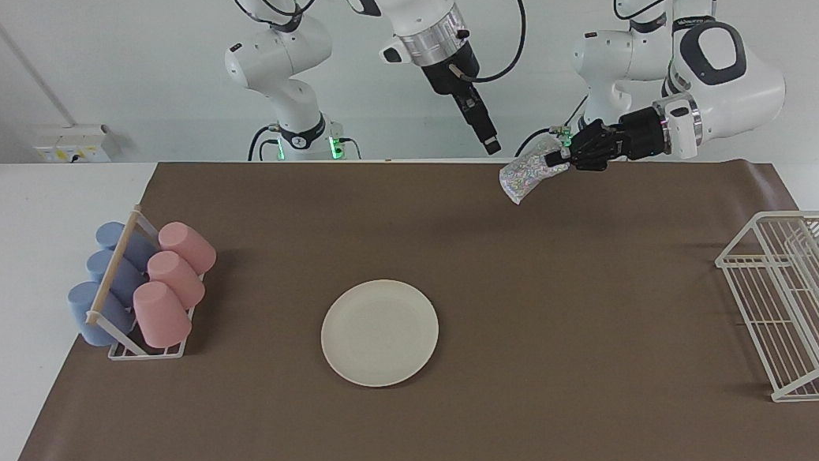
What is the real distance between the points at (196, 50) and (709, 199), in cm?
164.8
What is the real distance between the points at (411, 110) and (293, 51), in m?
0.799
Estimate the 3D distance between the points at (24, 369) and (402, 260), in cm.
73.3
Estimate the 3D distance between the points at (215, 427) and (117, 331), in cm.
24.2
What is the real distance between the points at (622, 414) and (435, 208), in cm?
59.9
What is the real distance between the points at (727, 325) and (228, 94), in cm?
175.0
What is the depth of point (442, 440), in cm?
84.6
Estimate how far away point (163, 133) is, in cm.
191.1
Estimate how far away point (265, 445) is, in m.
0.835
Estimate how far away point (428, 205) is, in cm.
116.3
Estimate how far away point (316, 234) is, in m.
1.104
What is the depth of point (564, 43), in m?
1.665
